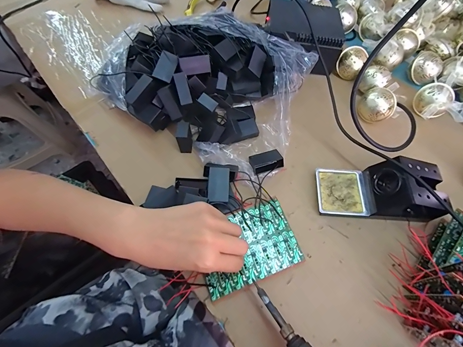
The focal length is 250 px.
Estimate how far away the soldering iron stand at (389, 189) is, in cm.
35.1
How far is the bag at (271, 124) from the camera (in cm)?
42.3
